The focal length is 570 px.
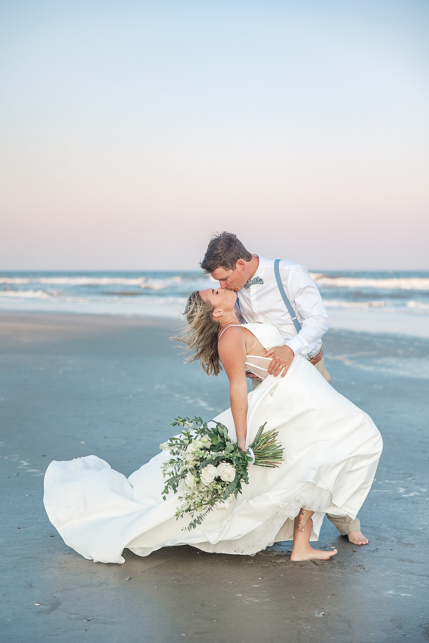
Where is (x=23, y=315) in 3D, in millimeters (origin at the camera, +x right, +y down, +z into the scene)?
(-5917, -183, 17734)

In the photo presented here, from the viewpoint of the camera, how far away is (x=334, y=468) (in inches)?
126

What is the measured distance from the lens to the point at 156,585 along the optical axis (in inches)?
116

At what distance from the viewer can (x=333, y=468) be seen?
10.5ft

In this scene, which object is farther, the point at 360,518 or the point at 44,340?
the point at 44,340

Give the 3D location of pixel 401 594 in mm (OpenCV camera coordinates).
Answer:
(945, 1377, 2893)

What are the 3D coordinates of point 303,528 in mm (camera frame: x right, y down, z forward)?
(516, 1197, 3309)

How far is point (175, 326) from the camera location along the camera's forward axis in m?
14.8

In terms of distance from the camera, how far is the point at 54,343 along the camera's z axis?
1168 centimetres

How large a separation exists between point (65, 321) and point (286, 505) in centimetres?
1388

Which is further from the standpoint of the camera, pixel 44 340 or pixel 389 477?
pixel 44 340

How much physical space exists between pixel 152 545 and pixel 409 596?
138cm

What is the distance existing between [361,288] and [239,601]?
34311 millimetres

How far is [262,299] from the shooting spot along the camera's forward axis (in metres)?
4.20

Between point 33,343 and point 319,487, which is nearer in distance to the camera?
point 319,487

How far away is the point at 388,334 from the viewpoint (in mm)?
13742

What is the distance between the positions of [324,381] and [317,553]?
100 centimetres

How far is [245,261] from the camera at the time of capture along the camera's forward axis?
4.00 metres

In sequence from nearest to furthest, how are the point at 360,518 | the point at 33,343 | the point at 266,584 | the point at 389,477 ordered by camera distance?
the point at 266,584 → the point at 360,518 → the point at 389,477 → the point at 33,343

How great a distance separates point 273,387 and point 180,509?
0.87 meters

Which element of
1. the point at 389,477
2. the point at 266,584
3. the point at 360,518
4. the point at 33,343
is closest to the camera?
the point at 266,584

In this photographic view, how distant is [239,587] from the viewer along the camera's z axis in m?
2.94

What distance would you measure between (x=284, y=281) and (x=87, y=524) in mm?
2079
